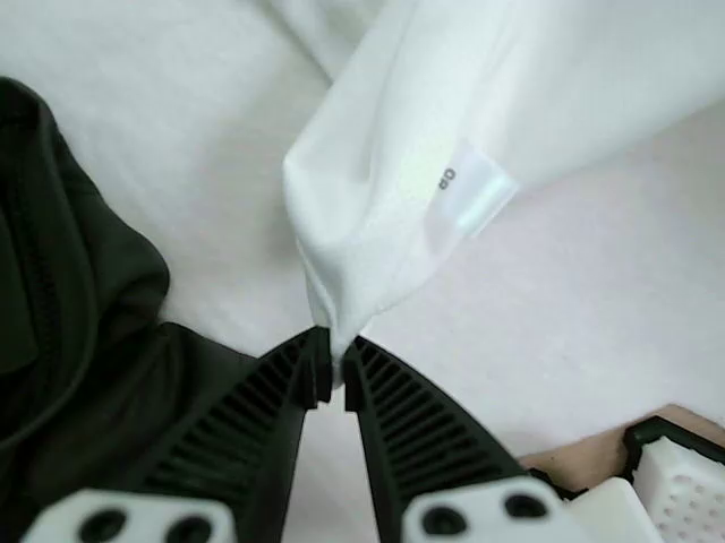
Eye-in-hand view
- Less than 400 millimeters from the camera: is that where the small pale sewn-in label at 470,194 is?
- Yes
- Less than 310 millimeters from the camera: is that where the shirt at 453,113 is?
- Yes
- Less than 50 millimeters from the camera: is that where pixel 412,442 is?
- No
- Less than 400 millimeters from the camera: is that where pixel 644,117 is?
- Yes
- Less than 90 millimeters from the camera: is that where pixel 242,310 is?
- No
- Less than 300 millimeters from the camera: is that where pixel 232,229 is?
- Yes
